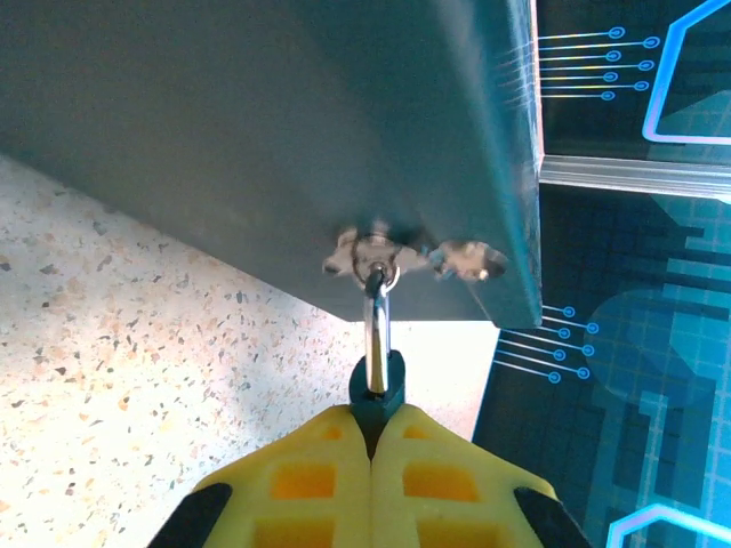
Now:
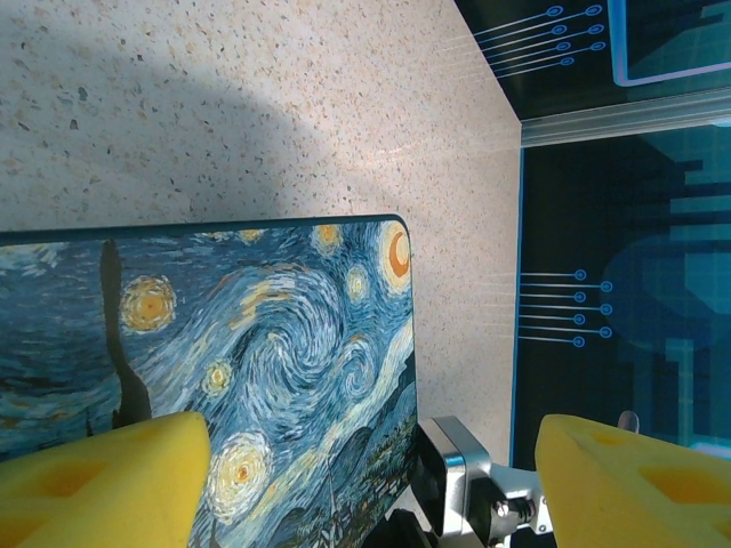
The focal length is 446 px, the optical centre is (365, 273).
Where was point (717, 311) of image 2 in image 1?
[697, 372]
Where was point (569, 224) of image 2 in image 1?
[567, 261]
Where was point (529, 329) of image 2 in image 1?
[506, 355]
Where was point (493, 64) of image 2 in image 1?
[542, 79]
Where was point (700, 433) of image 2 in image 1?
[661, 493]
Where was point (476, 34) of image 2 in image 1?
[536, 39]
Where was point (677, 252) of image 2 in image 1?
[667, 309]
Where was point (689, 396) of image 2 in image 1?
[656, 453]
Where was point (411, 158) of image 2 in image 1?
hidden
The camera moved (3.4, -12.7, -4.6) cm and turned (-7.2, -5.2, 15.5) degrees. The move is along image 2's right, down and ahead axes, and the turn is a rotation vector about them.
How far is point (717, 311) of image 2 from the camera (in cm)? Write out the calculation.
Same point in image 1: (697, 372)
Lens distortion: small
Without the rotation = (697, 372) rotated by (7.2, 5.2, -15.5) degrees = (770, 217)
Shift in y = 217 - 311 = -94 px
Pixels from centre = 217 - 273 = -56 px
Depth = (focal length × move down - pixels from centre × move ahead) / shift = (446 × (-12.7) - (-56) × (-4.6)) / (-94) = (-5664.2 - 257.6) / (-94) = -5921.8 / (-94) = 63.0 cm
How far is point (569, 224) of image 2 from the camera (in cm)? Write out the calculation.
Same point in image 1: (567, 261)
Lens distortion: small
Without the rotation = (567, 261) rotated by (7.2, 5.2, -15.5) degrees = (603, 140)
Shift in y = 140 - 224 = -84 px
Pixels from centre = 140 - 273 = -133 px
Depth = (focal length × move down - pixels from centre × move ahead) / shift = (446 × (-12.7) - (-133) × (-4.6)) / (-84) = (-5664.2 - 611.8) / (-84) = -6276 / (-84) = 74.7 cm
